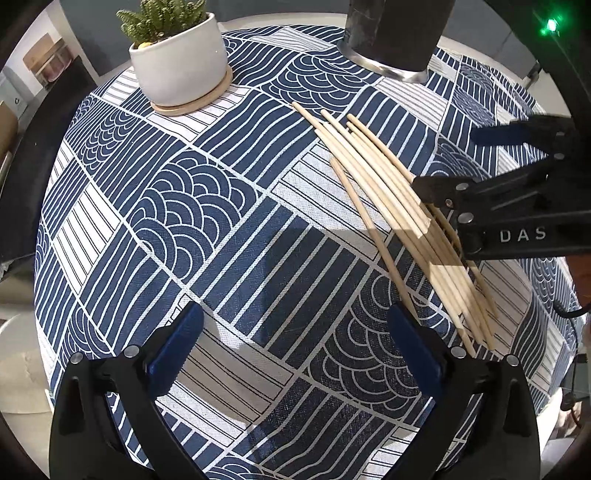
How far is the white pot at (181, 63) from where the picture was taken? 11.2 cm
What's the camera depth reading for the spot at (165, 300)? 11.7 cm
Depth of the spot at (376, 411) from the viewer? 10.2 cm
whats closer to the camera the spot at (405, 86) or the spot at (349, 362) The spot at (349, 362)
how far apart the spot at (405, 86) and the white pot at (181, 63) 21.6 cm
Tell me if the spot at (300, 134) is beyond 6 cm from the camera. Yep
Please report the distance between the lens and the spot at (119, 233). 12.7 cm
